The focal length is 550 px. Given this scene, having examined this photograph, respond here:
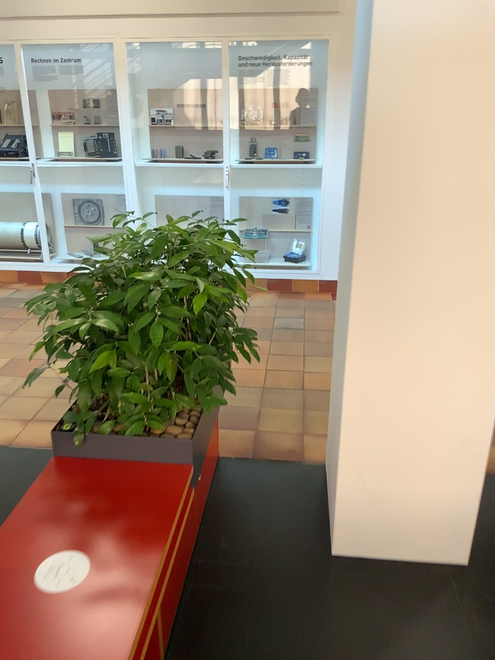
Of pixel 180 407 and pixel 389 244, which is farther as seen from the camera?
pixel 180 407

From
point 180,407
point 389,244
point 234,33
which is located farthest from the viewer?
point 234,33

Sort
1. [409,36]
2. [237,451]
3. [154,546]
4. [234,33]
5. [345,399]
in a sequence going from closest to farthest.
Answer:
[409,36], [154,546], [345,399], [237,451], [234,33]

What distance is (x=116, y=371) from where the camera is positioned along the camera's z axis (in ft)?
5.82

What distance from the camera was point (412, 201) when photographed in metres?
1.57

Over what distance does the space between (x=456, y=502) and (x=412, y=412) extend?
15.6 inches

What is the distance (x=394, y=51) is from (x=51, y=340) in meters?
1.39

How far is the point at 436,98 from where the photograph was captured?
147cm

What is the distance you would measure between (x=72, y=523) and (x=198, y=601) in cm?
58

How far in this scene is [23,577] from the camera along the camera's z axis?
141cm

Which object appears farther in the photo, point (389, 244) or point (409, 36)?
point (389, 244)

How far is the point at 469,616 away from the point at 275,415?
1405 millimetres

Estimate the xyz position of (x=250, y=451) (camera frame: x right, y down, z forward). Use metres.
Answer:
(0.02, 0.64, 2.72)

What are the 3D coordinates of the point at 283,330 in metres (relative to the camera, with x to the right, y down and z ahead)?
(0.29, 0.06, 4.21)

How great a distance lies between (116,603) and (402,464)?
1.04 meters

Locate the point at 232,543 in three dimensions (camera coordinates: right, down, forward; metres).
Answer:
(-0.06, 0.86, 2.13)

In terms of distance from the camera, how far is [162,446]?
1879 mm

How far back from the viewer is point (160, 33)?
4.48m

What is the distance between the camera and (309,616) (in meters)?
1.83

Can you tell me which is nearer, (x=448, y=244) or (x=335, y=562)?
(x=448, y=244)

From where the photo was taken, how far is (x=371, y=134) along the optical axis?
1.52m

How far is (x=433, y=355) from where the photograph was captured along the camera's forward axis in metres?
1.74

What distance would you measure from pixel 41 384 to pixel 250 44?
318 centimetres
